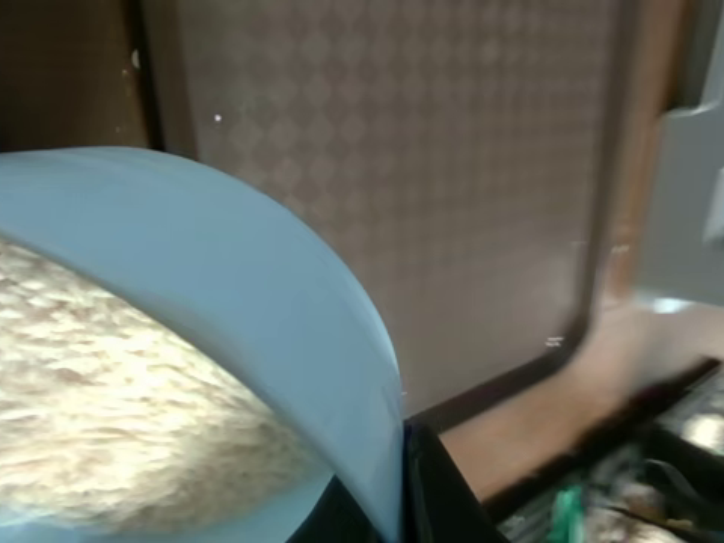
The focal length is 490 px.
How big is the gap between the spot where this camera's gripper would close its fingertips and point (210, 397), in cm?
4.5

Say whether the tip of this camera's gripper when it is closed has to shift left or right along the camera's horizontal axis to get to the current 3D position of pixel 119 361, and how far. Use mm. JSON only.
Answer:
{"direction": "left", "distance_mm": 58}

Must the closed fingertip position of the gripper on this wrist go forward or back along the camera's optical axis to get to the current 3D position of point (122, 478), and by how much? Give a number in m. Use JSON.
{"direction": "forward", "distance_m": 0.032}

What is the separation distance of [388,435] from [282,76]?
17.4 cm

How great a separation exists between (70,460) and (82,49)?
134mm

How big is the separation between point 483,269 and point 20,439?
0.836 feet

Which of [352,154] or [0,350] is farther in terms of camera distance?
[352,154]

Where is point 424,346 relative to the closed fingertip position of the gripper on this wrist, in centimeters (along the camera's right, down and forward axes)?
(3.5, 1.3, 21.0)

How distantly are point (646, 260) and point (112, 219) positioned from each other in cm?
43.1

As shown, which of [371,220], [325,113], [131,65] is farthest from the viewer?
[371,220]

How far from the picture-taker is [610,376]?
1.499 feet

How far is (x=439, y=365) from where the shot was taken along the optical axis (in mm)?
318

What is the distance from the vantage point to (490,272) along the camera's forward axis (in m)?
0.319

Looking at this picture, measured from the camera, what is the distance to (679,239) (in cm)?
37.5

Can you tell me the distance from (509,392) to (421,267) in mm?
138

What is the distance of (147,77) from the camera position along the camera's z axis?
18.4cm

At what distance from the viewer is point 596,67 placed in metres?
0.316

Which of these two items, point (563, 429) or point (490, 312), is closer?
point (490, 312)

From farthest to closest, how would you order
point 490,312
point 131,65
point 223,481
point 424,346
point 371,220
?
point 490,312, point 424,346, point 371,220, point 131,65, point 223,481

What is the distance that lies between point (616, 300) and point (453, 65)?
11.00 inches

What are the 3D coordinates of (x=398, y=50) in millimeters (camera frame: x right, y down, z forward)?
(18, -107, 235)

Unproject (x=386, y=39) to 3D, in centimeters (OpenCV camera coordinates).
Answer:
(1.2, -10.9, 23.0)

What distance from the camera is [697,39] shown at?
0.347m

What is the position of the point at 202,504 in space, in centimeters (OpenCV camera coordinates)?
(-4.2, 6.2, 13.3)

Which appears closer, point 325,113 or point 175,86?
point 175,86

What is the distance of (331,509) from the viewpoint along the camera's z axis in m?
0.061

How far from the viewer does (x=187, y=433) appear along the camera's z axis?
0.122 m
